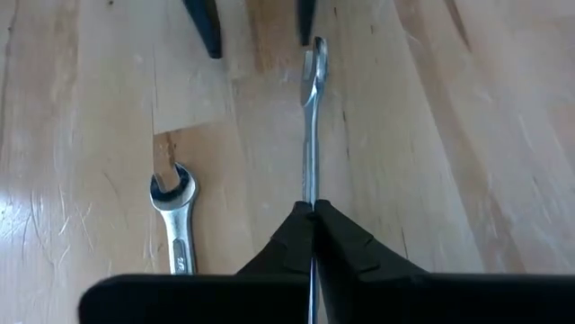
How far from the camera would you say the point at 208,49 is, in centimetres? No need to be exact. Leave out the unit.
13
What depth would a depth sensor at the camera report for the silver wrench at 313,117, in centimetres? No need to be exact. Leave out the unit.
13
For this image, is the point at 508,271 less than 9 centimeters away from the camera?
no
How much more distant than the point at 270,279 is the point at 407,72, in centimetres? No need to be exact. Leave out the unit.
10
